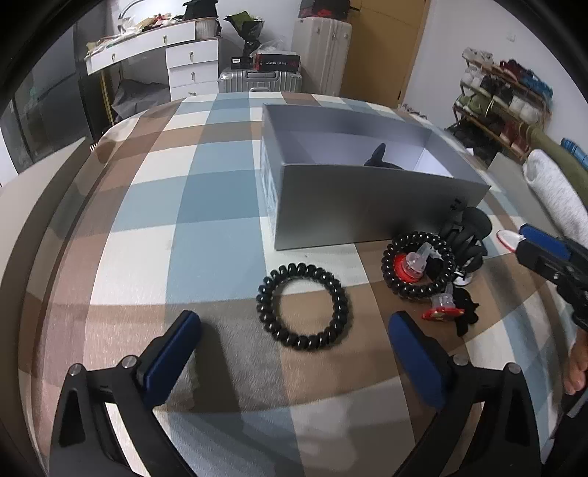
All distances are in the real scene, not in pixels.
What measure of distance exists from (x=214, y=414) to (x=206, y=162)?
0.207 m

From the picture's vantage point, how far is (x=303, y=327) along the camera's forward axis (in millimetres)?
118

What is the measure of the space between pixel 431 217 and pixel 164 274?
19.4cm

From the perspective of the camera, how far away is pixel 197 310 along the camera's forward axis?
0.115 m

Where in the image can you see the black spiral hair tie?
(303, 306)

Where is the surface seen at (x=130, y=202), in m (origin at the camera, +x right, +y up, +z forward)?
(-0.144, 0.042, 0.158)

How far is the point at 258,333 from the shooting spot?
0.371ft

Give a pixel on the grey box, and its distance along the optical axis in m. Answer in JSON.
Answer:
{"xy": [368, 213], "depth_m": 0.132}

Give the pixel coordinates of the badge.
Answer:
(509, 239)

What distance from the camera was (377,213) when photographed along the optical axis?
135mm

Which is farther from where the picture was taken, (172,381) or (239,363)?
(239,363)

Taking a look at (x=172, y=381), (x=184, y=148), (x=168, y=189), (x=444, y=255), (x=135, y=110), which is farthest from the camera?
(x=135, y=110)

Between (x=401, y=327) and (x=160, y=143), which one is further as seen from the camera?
(x=160, y=143)

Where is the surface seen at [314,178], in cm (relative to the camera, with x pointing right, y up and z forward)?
(0.9, 3.4, 10.2)

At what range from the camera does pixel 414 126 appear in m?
0.180

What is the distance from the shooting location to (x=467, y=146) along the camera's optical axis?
1.040 m

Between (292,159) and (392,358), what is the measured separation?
17.5cm

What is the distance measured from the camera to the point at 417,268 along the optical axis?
0.131 metres

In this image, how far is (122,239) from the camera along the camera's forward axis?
0.135 meters

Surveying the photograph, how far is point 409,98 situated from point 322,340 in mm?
2474
